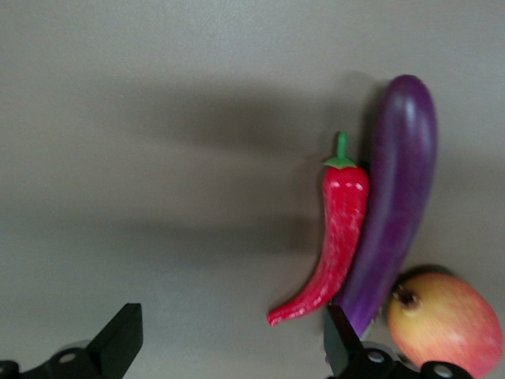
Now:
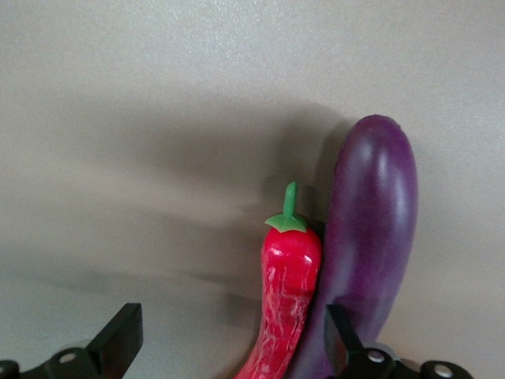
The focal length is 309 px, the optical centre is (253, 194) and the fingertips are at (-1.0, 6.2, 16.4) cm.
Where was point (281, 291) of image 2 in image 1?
[342, 211]
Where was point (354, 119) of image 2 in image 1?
[385, 80]
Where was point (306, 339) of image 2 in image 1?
[361, 247]
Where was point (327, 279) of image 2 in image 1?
[375, 200]
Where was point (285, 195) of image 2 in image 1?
[338, 142]
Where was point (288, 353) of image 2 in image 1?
[348, 260]
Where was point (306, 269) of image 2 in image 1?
[360, 194]
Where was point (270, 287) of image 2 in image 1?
[334, 210]
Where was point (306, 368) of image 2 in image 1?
[363, 268]
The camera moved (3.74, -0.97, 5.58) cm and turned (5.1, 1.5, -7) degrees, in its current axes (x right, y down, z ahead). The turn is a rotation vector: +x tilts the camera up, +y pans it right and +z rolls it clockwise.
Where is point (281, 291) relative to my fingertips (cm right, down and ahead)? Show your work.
In image 1: (342, 211)
Lens distortion: small
With the camera's turn undone = (342, 211) rotated by (-5.1, -1.5, 7) degrees = (330, 249)
Disparity in x = 330 - 281 = 49 px
Pixels from centre = 330 - 253 = 77 px
Depth = (focal length * move right - pixels from centre * move ahead) / disparity = (309 * 3.74 - 77 * 5.58) / 49 = (1155.66 - 429.66) / 49 = 726 / 49 = 14.8 cm
Right of the camera = (x - centre x) * depth / focal length = (281 - 253) * 14.8 / 309 = 1.3 cm
Down from the camera = (y - centre y) * depth / focal length = (291 - 194) * 14.8 / 309 = 4.6 cm
From the fingertips = (right, down, depth) - fingertips = (1.3, 4.6, 14.8) - (-1.0, 6.2, 16.4) = (2.3, -1.6, -1.6) cm
Between the fingers? maybe
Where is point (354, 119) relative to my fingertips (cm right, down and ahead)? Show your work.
In image 1: (385, 80)
Lens distortion: small
With the camera's turn undone = (385, 80) rotated by (-5.1, -1.5, 7) degrees = (383, 127)
Disparity in x = 383 - 354 = 29 px
Pixels from centre = 383 - 253 = 130 px
Depth = (focal length * move right - pixels from centre * move ahead) / disparity = (309 * 3.74 - 130 * 5.58) / 29 = (1155.66 - 725.4) / 29 = 430.26 / 29 = 14.8 cm
Right of the camera = (x - centre x) * depth / focal length = (354 - 253) * 14.8 / 309 = 4.8 cm
Down from the camera = (y - centre y) * depth / focal length = (119 - 194) * 14.8 / 309 = -3.6 cm
From the fingertips = (right, down, depth) - fingertips = (4.8, -3.6, 14.8) - (-1.0, 6.2, 16.4) = (5.8, -9.8, -1.6) cm
Between the fingers? no
